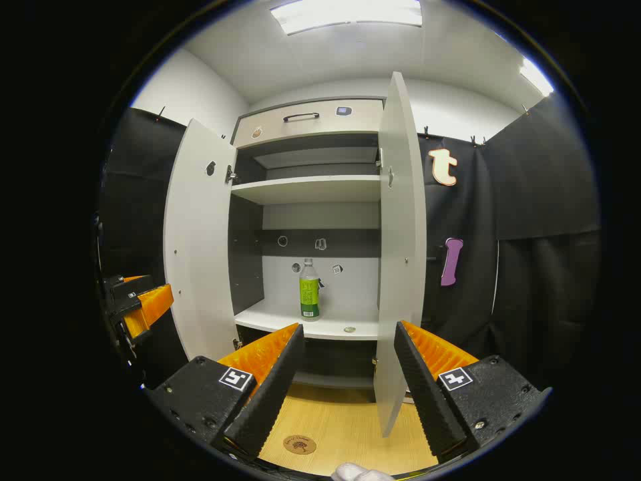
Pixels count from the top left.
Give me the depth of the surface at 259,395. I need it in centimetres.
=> 5.8 cm or so.
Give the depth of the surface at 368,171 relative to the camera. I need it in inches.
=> It's 27.8 in away.
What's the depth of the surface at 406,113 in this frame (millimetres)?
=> It's roughly 208 mm from the lens.
